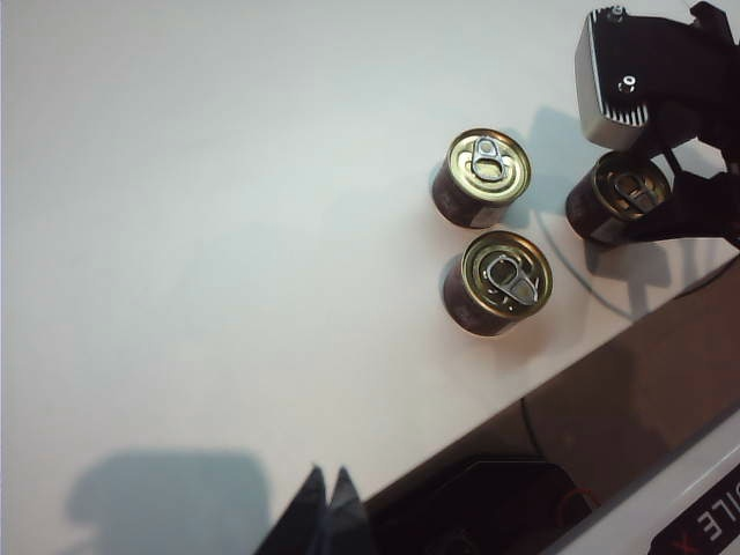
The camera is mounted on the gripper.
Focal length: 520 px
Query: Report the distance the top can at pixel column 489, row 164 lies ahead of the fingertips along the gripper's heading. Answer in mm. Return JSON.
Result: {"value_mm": 252}
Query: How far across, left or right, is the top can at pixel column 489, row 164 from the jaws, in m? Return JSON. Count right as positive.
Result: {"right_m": 0.074}
